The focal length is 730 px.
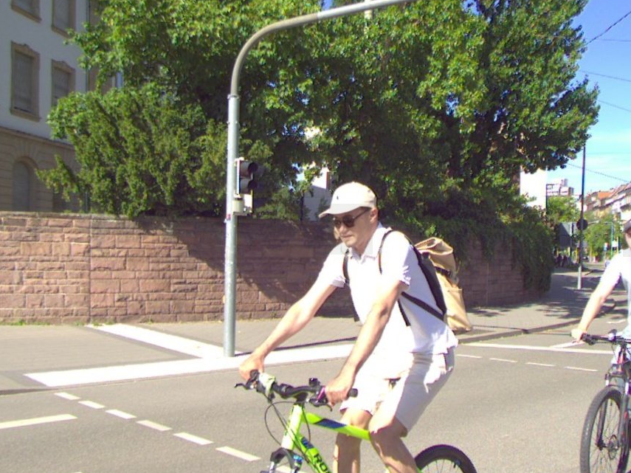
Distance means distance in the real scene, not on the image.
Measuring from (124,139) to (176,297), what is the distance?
139 inches

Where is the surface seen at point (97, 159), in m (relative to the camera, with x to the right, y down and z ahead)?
(-4.62, -1.56, 15.34)

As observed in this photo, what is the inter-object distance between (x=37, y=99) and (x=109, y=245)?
19.8 m

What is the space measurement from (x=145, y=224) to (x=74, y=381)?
7.21m

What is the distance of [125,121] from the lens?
15673mm

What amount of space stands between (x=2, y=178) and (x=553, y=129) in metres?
23.7

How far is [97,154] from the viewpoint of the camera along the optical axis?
15.3 m

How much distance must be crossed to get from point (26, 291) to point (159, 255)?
2.88m

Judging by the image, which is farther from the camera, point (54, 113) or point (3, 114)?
point (3, 114)

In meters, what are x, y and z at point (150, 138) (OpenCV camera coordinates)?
(-3.42, -1.93, 15.00)

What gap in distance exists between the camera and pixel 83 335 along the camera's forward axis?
13.5 meters

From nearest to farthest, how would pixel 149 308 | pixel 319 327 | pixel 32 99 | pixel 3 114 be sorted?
pixel 319 327
pixel 149 308
pixel 3 114
pixel 32 99

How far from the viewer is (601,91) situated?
112ft

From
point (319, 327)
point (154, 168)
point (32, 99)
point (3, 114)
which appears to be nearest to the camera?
point (319, 327)

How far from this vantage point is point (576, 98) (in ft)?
112

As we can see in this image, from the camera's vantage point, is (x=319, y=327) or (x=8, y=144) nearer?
(x=319, y=327)

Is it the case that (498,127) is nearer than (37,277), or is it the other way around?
(37,277)

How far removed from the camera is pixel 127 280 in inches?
629

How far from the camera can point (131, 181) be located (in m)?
15.0

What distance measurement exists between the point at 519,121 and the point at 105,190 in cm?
2216

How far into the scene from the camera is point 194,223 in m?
16.7

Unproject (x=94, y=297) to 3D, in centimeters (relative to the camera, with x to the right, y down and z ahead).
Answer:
(-481, 126, 1565)

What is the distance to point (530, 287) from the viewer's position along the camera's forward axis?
87.4 feet
